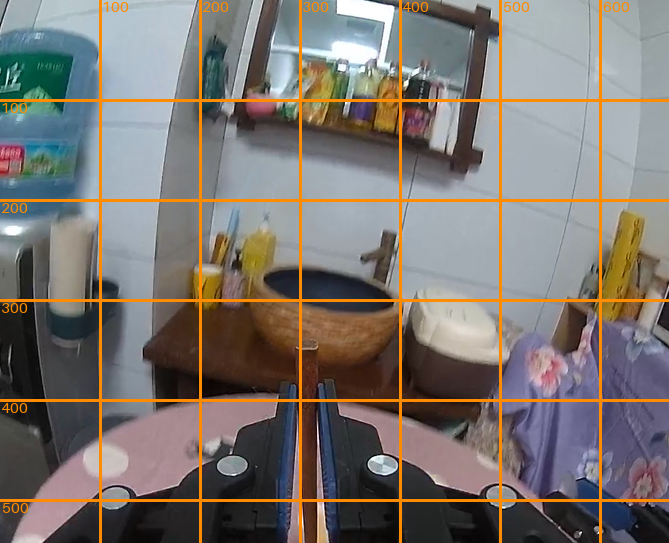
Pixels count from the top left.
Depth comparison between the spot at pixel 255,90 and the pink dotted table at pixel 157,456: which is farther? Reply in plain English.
That's the spot at pixel 255,90.
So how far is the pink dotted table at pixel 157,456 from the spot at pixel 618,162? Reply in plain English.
Estimated: 162.9 cm.
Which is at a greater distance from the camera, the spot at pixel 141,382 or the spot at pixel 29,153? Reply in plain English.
That's the spot at pixel 141,382.
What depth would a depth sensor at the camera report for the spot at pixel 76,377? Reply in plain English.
Depth: 73.2 cm.
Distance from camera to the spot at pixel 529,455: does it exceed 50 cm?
yes
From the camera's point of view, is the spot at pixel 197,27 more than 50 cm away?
yes
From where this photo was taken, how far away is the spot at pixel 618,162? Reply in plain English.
Around 110.0 cm.
